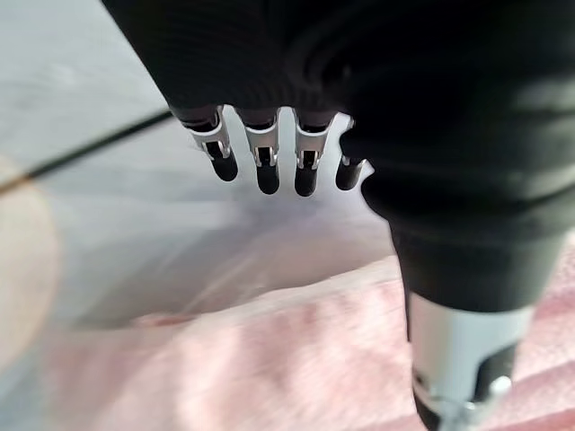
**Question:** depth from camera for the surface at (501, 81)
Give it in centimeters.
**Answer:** About 4.3 cm

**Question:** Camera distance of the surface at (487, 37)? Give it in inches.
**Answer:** About 1.6 in

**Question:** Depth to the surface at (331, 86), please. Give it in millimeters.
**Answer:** About 67 mm

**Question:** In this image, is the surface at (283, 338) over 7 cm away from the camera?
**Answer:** Yes

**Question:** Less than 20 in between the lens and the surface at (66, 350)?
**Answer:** Yes

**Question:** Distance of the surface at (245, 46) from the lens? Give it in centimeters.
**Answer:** About 6.4 cm

